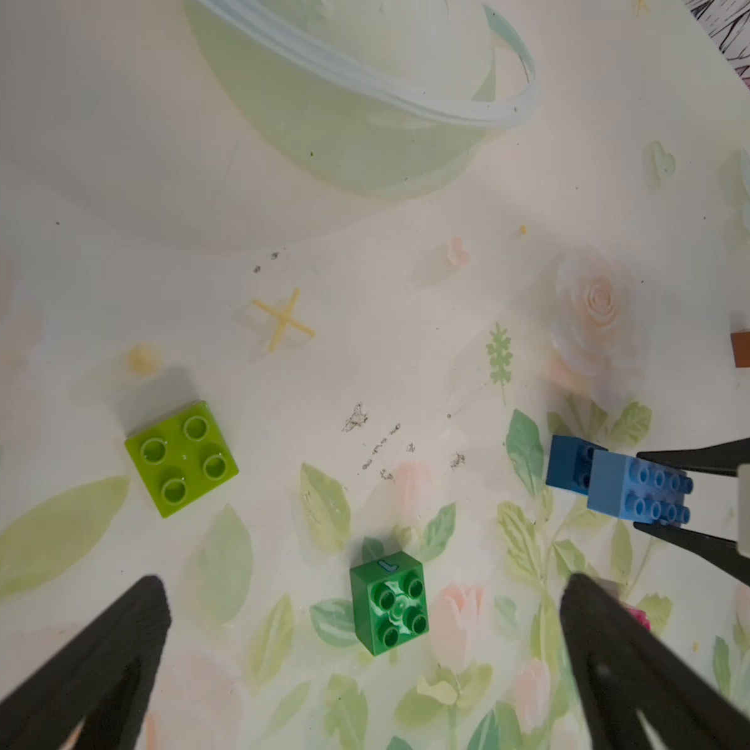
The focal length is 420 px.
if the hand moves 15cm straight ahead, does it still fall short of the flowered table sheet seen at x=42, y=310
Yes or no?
no
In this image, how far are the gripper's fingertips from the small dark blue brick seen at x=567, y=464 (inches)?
The straight-line distance between the gripper tips and the small dark blue brick seen at x=567, y=464 is 8.6in.
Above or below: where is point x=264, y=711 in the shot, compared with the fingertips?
In the shot, point x=264, y=711 is below the fingertips.
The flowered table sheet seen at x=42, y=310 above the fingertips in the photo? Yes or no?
Yes.
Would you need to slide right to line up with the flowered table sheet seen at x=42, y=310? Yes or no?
no
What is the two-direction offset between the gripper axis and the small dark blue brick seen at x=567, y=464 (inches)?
To center the small dark blue brick seen at x=567, y=464 on the tool axis, the gripper moves 5.1in to the right and 3.5in down.
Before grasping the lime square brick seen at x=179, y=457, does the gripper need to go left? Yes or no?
yes
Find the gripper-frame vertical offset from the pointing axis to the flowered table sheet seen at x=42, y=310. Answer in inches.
The up/down move of the end effector in its own frame that lines it up with the flowered table sheet seen at x=42, y=310 is 1.2in up.
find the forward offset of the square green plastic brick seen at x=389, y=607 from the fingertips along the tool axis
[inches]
Along where the gripper points, the separation between its tips and the square green plastic brick seen at x=389, y=607 is 2.5in.
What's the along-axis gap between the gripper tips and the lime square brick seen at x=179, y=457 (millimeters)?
Looking down the gripper's axis, the fingertips are behind the lime square brick seen at x=179, y=457 by 68mm.
